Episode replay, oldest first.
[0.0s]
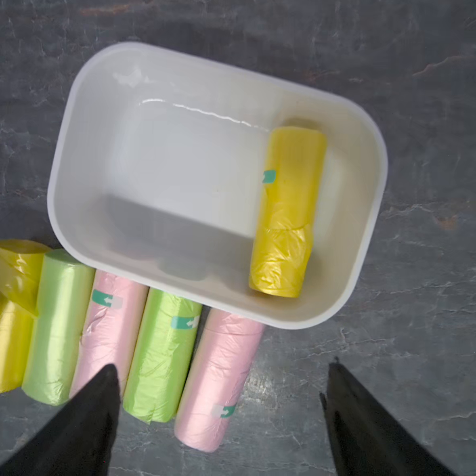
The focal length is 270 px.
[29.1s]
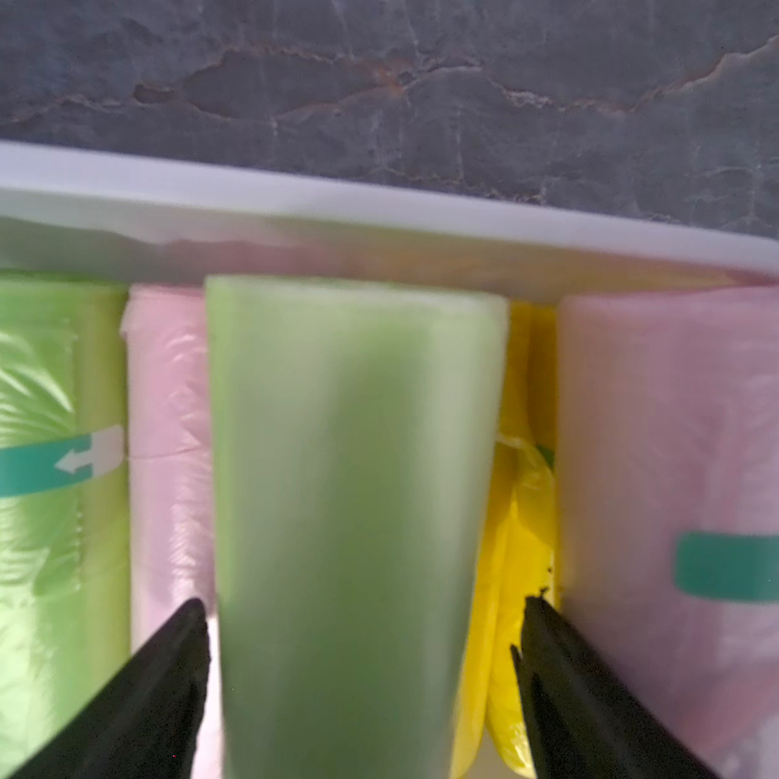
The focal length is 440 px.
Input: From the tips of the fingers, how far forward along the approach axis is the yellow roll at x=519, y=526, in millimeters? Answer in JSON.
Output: {"result_mm": 13}
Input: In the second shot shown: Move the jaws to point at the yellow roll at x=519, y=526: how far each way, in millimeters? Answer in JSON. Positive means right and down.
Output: {"right_mm": 36, "down_mm": -16}
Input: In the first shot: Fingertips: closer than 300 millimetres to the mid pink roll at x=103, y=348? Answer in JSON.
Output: {"result": true}
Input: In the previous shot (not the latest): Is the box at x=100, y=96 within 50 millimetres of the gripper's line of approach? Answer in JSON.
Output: {"result": false}
